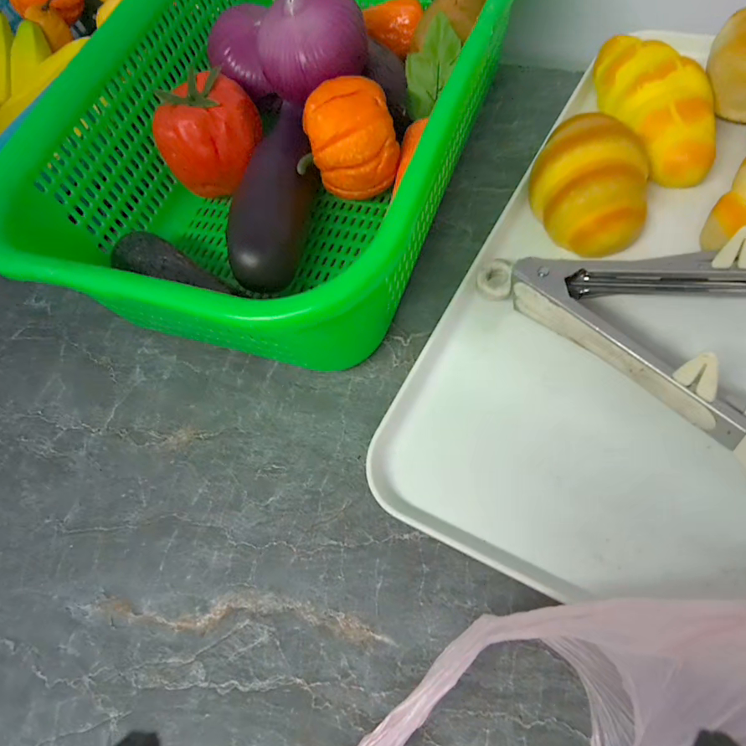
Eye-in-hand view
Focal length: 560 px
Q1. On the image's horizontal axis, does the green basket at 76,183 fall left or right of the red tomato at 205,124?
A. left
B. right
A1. A

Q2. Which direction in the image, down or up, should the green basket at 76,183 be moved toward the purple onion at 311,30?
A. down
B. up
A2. B

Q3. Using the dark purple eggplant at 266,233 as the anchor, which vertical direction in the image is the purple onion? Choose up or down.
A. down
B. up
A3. B

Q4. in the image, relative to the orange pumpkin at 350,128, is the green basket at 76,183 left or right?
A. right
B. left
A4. B

